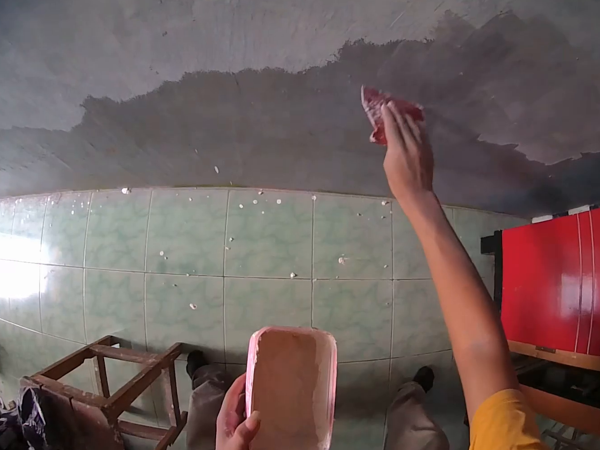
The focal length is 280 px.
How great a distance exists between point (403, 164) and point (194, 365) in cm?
85.3

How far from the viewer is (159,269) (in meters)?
0.86

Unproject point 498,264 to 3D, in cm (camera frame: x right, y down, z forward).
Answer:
(76.9, 13.8, 86.9)

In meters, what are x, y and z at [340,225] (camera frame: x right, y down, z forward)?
(0.138, 0.003, 0.953)

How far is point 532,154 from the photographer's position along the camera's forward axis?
49.5 centimetres

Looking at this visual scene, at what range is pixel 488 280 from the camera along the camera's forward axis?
99.3 cm

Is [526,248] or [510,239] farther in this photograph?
[510,239]

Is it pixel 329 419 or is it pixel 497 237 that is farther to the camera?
pixel 497 237

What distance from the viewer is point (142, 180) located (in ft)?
2.82

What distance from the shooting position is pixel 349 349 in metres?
0.89

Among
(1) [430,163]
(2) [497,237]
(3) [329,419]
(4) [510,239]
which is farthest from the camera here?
(2) [497,237]

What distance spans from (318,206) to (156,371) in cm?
74.1

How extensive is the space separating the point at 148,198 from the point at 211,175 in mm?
283

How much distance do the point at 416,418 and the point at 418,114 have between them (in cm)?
75.1

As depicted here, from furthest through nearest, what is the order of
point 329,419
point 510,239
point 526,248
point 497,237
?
point 497,237 → point 510,239 → point 526,248 → point 329,419

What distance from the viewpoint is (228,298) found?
87.1 cm

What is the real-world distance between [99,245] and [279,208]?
2.314 feet

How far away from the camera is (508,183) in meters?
0.76

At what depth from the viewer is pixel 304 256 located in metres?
0.92

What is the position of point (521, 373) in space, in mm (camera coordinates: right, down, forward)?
(939, 614, 760)

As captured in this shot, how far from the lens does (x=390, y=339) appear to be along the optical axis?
899 millimetres

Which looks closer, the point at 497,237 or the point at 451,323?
the point at 451,323

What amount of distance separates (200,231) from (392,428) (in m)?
0.86
